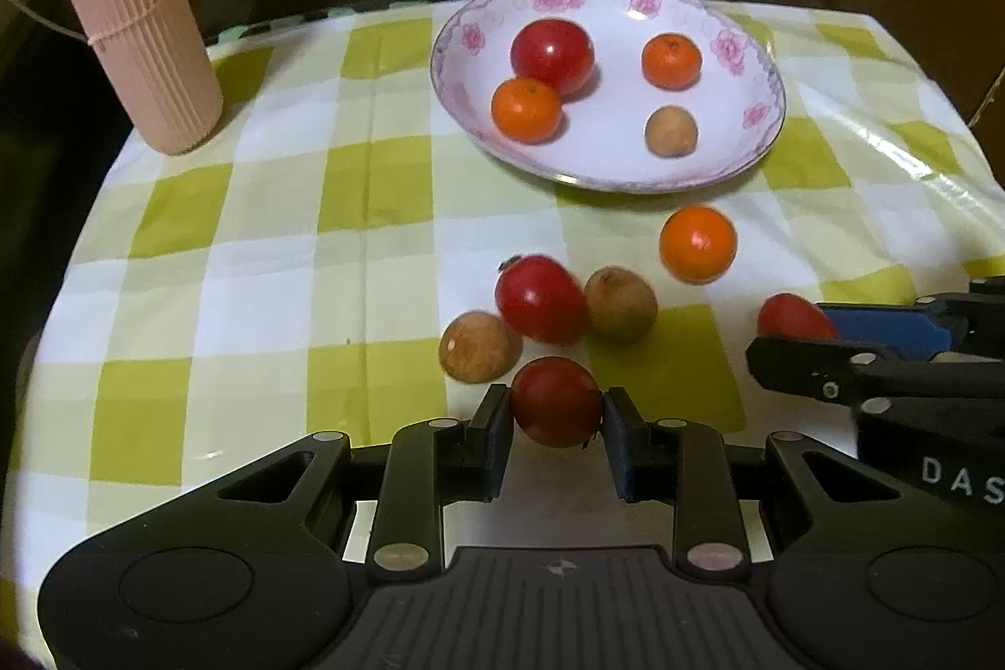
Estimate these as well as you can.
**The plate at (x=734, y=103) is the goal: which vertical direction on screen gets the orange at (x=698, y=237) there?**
up

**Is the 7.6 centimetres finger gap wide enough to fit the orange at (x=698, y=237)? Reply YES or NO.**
YES

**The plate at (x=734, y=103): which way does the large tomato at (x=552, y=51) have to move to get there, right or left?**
right

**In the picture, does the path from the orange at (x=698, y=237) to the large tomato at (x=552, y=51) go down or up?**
up

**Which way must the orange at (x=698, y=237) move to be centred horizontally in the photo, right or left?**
left

